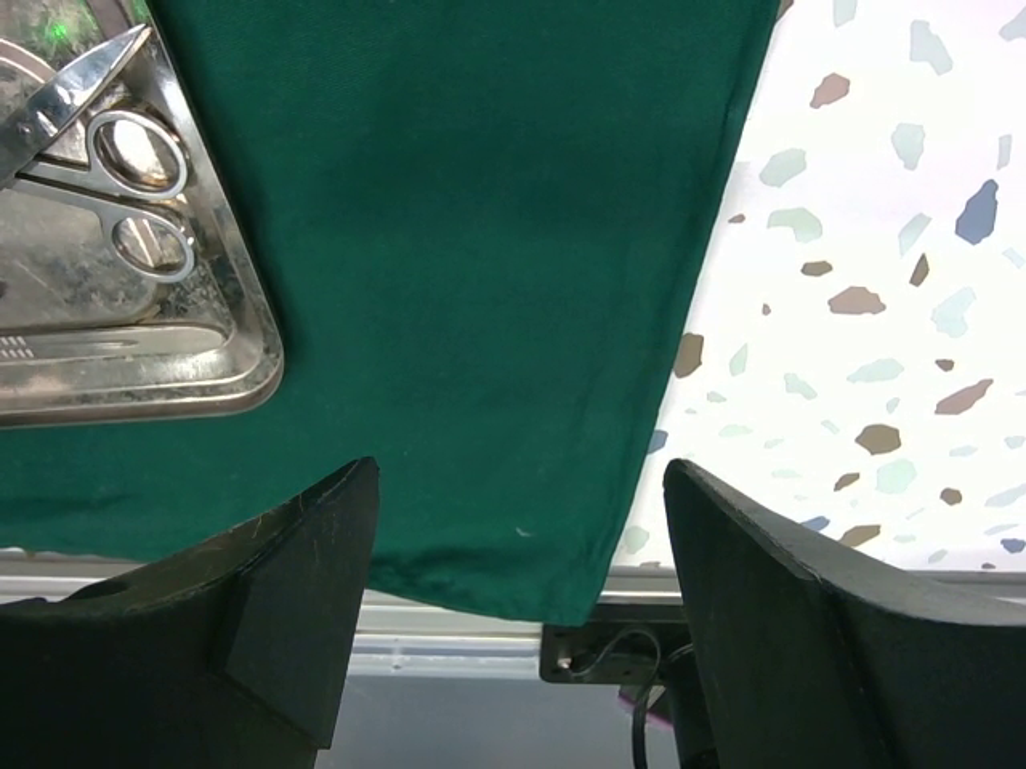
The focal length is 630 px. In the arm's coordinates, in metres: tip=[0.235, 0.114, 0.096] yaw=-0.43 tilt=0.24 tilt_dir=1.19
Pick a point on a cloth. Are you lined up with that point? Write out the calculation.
Cloth: pixel (483, 241)
Going straight down, the gripper lands at: (525, 299)
Error right in the picture ≈ -0.014 m
Error up in the picture ≈ 0.022 m
Picture right, in the arm's axes = (cos(yaw), sin(yaw)) = (cos(-0.43), sin(-0.43)) = (0.909, -0.417)
Picture up, in the arm's axes = (-sin(yaw), cos(yaw)) = (0.417, 0.909)
Move = error right * picture right + error up * picture up = -0.014 * (0.909, -0.417) + 0.022 * (0.417, 0.909) = (-0.004, 0.026) m
New position = tip + move = (0.235, 0.114) + (-0.004, 0.026) = (0.231, 0.140) m
Length of the move = sqrt((-0.004)^2 + 0.026^2) = 0.026 m
Lined up (within 0.02 m)? 0.026 >= 0.02, so no
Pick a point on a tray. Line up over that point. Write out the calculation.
Tray: pixel (242, 377)
Going straight down, the gripper lands at: (525, 299)
Error right in the picture ≈ -0.107 m
Error up in the picture ≈ -0.031 m
Picture right, in the arm's axes = (cos(yaw), sin(yaw)) = (cos(-0.43), sin(-0.43)) = (0.909, -0.417)
Picture up, in the arm's axes = (-sin(yaw), cos(yaw)) = (0.417, 0.909)
Move = error right * picture right + error up * picture up = -0.107 * (0.909, -0.417) + (-0.031) * (0.417, 0.909) = (-0.110, 0.016) m
New position = tip + move = (0.235, 0.114) + (-0.110, 0.016) = (0.125, 0.130) m
Length of the move = sqrt((-0.110)^2 + 0.016^2) = 0.111 m
Lined up before moving (within 0.02 m)? 0.111 >= 0.02, so no
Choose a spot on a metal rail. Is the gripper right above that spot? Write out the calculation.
Metal rail: pixel (483, 657)
Going straight down, the gripper lands at: (525, 299)
Error right in the picture ≈ -0.026 m
Error up in the picture ≈ -0.242 m
Picture right, in the arm's axes = (cos(yaw), sin(yaw)) = (cos(-0.43), sin(-0.43)) = (0.909, -0.417)
Picture up, in the arm's axes = (-sin(yaw), cos(yaw)) = (0.417, 0.909)
Move = error right * picture right + error up * picture up = -0.026 * (0.909, -0.417) + (-0.242) * (0.417, 0.909) = (-0.125, -0.209) m
New position = tip + move = (0.235, 0.114) + (-0.125, -0.209) = (0.110, -0.095) m
Length of the move = sqrt((-0.125)^2 + (-0.209)^2) = 0.244 m
Lined up (within 0.02 m)? 0.244 >= 0.02, so no
